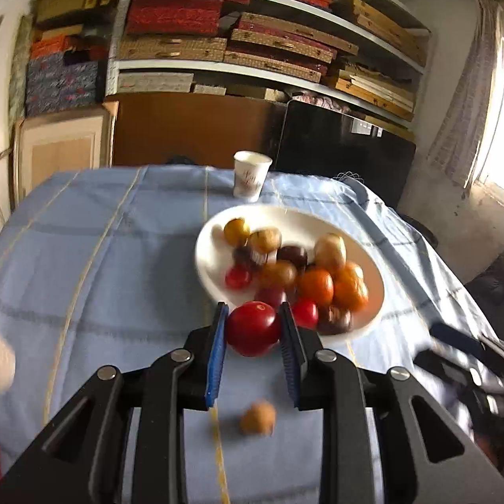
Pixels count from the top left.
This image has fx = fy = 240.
Does the width of the paper cup exceed 3 cm?
Answer: Yes
is the red cherry tomato seen at <239, 277> over 6.6 cm wide
Answer: No
For this image, determine the depth of the paper cup. Report lengths in cm. Round it.
Answer: Around 43 cm
Roughly how far is the white plate seen at <300, 227> from the red cherry tomato seen at <239, 277> in the actual scene (cm)? Round it.
Answer: Around 18 cm
